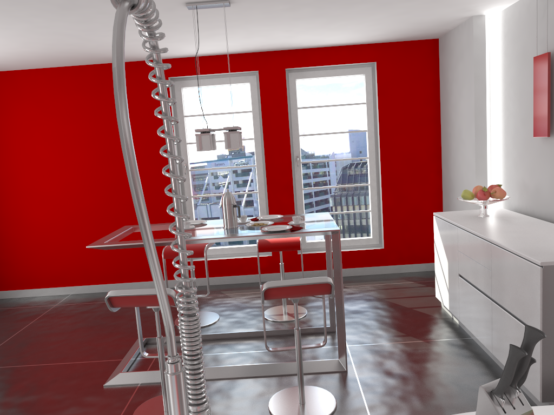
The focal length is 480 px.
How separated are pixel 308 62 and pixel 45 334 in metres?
3.82

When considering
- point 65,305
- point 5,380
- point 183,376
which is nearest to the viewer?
point 183,376

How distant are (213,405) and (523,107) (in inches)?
130

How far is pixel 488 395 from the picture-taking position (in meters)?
0.99

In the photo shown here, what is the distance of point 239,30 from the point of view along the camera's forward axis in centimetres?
423

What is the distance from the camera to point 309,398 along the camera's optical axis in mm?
2977

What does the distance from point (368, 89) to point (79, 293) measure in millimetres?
4093

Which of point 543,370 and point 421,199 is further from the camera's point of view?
point 421,199

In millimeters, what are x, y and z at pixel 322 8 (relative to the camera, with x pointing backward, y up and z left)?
(-3721, 1542, -350)

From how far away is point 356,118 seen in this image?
18.0 feet

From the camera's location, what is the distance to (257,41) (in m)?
4.75

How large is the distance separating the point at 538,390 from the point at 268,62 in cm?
402

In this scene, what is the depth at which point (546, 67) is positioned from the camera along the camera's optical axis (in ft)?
11.3

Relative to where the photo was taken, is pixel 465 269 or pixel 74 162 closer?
pixel 465 269

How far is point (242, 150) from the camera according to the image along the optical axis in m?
5.54

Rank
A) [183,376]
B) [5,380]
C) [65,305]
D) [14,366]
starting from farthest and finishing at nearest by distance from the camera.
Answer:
1. [65,305]
2. [14,366]
3. [5,380]
4. [183,376]

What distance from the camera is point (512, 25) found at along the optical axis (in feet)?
13.2

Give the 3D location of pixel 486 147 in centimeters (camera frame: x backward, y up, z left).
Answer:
(-445, 55, -194)

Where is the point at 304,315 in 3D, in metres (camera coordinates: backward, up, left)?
(-4.40, -1.00, -0.26)

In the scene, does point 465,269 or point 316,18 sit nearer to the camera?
point 465,269

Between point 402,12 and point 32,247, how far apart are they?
4.71 meters

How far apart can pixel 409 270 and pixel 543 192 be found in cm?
211

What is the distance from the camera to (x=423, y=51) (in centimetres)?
526
